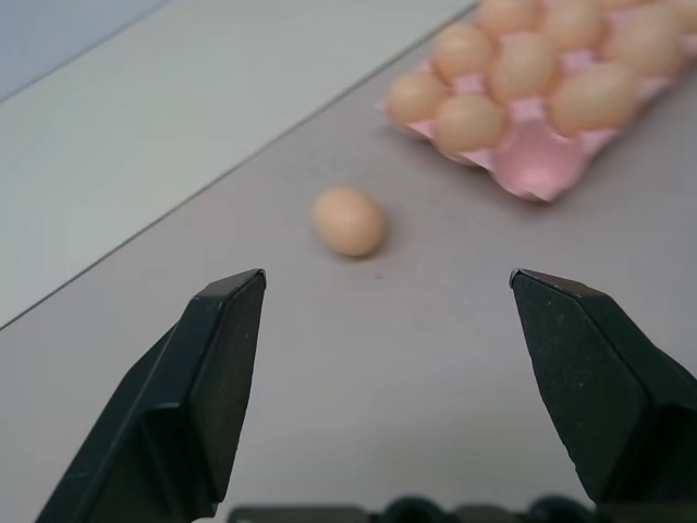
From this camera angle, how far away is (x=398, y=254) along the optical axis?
0.831 feet

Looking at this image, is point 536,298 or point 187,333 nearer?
point 187,333

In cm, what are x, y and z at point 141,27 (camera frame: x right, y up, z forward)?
(-26.9, 30.6, 54.9)

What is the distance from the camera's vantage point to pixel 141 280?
302 mm

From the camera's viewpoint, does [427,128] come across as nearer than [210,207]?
Yes

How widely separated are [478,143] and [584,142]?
2.20 inches

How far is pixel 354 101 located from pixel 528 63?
0.136m

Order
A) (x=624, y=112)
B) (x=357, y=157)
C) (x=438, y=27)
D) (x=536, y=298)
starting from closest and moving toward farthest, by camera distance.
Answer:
(x=536, y=298), (x=624, y=112), (x=357, y=157), (x=438, y=27)

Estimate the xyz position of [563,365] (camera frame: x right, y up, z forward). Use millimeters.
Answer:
(41, -19, 81)

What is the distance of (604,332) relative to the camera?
0.229ft

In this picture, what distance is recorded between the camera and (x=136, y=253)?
1.047 feet

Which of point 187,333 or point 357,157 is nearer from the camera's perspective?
point 187,333

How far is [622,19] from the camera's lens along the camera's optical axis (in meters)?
0.262

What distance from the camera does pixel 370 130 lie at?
31.8 centimetres

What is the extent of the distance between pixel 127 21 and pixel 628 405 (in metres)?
0.689

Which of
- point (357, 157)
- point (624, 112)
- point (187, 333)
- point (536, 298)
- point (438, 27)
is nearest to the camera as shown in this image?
point (187, 333)

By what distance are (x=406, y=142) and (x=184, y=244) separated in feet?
0.573

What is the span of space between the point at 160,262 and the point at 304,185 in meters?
0.117

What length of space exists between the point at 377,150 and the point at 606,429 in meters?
0.261

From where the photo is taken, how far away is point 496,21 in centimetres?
28.9

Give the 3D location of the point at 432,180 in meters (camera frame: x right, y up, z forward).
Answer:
(0.054, 0.054, 0.278)

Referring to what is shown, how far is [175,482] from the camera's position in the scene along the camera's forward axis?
6.4 centimetres

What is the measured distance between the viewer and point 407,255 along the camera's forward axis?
251 millimetres
